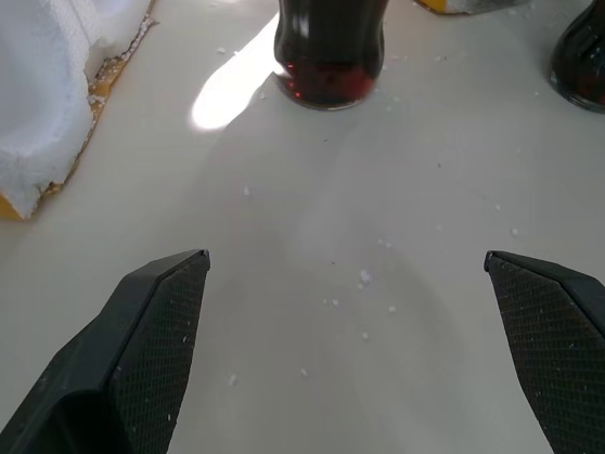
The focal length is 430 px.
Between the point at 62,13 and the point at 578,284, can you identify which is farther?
the point at 62,13

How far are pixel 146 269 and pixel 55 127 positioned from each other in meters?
0.14

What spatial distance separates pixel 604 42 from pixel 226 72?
0.19 m

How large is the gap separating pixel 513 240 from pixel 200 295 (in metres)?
0.14

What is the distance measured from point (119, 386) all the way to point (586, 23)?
26.3 centimetres

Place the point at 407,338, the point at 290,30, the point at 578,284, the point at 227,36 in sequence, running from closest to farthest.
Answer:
the point at 578,284, the point at 407,338, the point at 290,30, the point at 227,36

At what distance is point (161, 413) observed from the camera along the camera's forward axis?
0.234 ft

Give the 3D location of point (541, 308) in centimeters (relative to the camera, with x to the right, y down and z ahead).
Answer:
(4.5, 1.5, 7.9)

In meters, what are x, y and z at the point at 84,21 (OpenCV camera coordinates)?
(-0.104, -0.098, 0.204)

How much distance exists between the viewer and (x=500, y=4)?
266 millimetres

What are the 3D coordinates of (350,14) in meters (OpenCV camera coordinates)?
(0.021, -0.090, 0.181)

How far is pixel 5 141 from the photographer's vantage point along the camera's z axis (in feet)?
0.56

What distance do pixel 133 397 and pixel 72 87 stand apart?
0.18 metres

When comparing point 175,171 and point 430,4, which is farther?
point 430,4

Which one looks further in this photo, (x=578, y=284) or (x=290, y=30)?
(x=290, y=30)

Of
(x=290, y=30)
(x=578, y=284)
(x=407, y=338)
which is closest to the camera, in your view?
(x=578, y=284)

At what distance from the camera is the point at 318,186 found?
0.20 m

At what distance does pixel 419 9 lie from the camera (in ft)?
0.88

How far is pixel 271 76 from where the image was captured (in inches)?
9.20

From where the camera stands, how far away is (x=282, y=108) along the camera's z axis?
0.22 meters

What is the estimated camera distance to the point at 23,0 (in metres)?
0.17

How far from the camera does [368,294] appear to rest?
0.548ft
